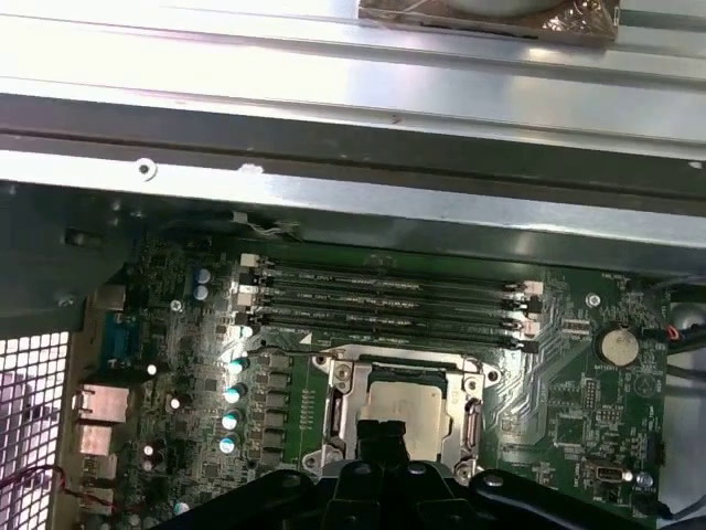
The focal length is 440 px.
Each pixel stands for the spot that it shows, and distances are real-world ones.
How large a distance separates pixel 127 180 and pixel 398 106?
0.698ft

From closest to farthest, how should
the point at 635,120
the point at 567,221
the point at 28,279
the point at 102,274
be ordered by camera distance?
the point at 567,221 → the point at 28,279 → the point at 102,274 → the point at 635,120

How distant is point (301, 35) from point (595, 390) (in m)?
0.271

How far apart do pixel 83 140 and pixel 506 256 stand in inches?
7.70

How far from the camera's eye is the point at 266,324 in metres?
0.237

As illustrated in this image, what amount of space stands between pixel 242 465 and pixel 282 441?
0.086 feet

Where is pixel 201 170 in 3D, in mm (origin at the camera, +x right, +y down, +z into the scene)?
(-32, -21, 93)

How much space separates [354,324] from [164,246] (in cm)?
11.3

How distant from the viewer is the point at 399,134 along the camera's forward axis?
0.092 meters

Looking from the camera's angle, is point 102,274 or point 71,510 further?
point 71,510

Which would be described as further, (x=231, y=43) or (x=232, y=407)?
(x=231, y=43)

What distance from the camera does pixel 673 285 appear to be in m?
0.234

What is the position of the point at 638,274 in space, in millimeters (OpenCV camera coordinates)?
(155, 2, 234)

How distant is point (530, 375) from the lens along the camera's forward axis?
0.782ft

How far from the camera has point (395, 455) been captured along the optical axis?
130 mm

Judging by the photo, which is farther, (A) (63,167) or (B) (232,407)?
(B) (232,407)

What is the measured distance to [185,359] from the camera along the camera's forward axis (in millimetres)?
239

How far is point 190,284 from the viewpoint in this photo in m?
0.241

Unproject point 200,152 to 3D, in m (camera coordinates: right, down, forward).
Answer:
(-0.032, -0.025, 0.093)

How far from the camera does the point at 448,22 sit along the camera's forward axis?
0.267 meters

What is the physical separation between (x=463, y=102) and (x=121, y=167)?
0.757 feet

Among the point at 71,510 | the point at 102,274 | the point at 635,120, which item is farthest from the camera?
the point at 635,120

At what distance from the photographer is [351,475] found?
0.114 m
